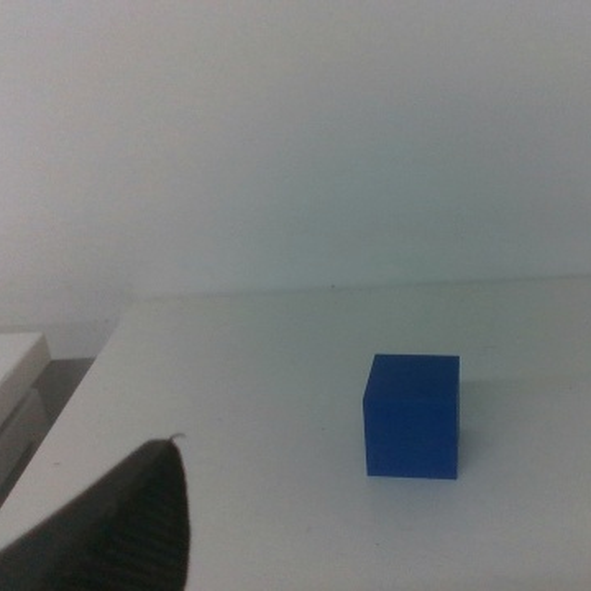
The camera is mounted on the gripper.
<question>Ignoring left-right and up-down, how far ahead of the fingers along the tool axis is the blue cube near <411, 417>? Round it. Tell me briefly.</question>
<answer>Still 0.25 meters.</answer>
